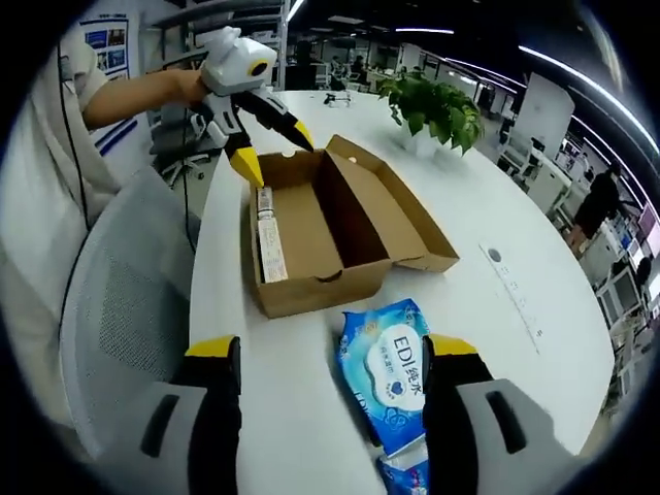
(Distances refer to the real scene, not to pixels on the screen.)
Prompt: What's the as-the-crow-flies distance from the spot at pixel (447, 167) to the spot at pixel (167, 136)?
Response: Looks like 88.5in.

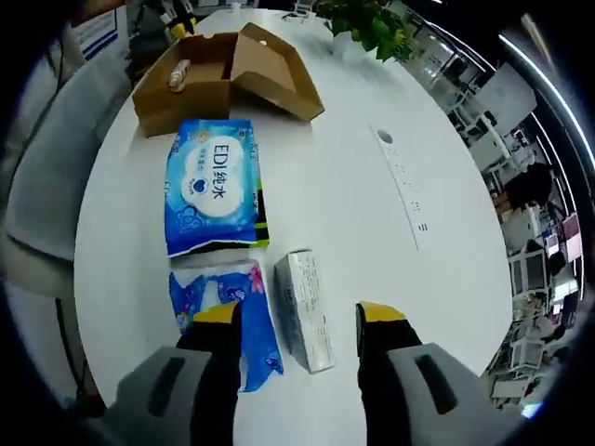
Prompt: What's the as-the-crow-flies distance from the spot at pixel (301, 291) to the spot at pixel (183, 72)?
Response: Looks like 19.5in.

